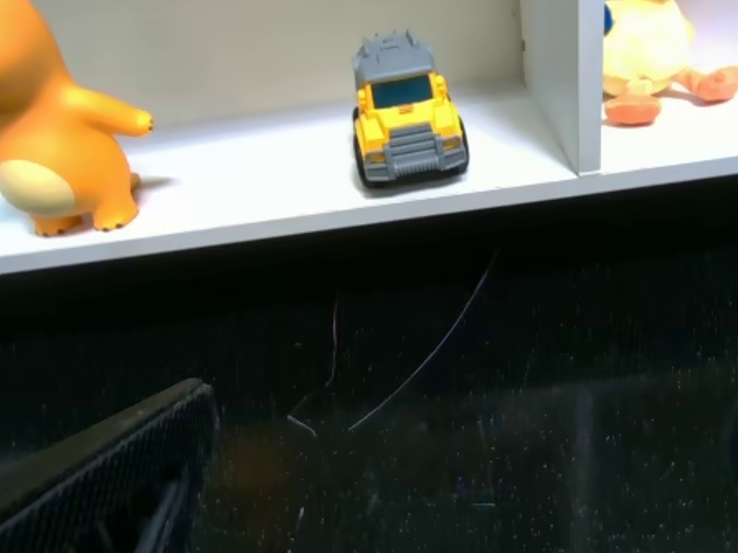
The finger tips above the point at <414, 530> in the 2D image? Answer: Yes.
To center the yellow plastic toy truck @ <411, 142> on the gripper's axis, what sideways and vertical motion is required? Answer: Move the gripper 2.8 centimetres to the left and 0.2 centimetres up.
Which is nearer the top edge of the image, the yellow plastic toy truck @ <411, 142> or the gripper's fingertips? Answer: The yellow plastic toy truck @ <411, 142> is nearer the top of the image than the gripper's fingertips.
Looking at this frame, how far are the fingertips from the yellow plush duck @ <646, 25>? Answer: 33.8 centimetres.
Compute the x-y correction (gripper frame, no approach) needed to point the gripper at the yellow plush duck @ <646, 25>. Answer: The sideways and vertical offset from the gripper's axis to the yellow plush duck @ <646, 25> is 11.4 centimetres to the right and 5.4 centimetres up.
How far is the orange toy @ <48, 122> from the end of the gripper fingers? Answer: Around 30.0 centimetres, I'd say.
